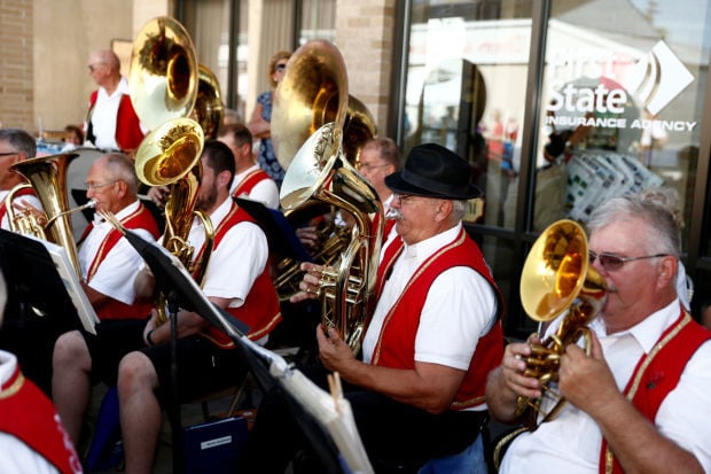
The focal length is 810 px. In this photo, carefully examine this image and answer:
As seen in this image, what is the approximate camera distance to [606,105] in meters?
5.10

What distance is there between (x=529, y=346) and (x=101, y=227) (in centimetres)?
249

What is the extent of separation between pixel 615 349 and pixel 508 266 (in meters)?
3.51

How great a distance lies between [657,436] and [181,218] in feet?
6.97

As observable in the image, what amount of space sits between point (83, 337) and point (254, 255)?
2.66 feet

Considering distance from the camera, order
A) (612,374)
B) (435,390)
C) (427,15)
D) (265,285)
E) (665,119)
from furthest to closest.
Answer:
(427,15)
(665,119)
(265,285)
(435,390)
(612,374)

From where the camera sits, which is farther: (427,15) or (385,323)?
(427,15)

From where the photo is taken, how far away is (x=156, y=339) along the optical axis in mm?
3371

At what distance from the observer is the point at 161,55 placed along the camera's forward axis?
5.23 meters

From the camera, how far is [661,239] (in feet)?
6.86

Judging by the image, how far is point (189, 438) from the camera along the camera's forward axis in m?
2.77

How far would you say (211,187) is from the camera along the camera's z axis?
3.59 metres

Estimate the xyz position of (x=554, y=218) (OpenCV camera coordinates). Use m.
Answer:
(1.32, -0.12, 5.38)

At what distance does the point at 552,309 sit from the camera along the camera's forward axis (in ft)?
6.14

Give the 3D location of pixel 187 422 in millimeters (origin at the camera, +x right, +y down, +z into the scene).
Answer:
(-847, 936, 4086)

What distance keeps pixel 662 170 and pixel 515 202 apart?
1.03 metres

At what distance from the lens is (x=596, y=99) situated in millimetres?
5141

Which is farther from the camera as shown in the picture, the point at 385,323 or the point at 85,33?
the point at 85,33

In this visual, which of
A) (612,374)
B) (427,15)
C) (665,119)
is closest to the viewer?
(612,374)

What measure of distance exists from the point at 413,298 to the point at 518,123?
3142 mm

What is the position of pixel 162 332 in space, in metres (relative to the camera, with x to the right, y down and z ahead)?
(-0.80, 0.39, 3.36)

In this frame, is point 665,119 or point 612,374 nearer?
point 612,374

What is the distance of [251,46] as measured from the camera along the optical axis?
7.92 metres
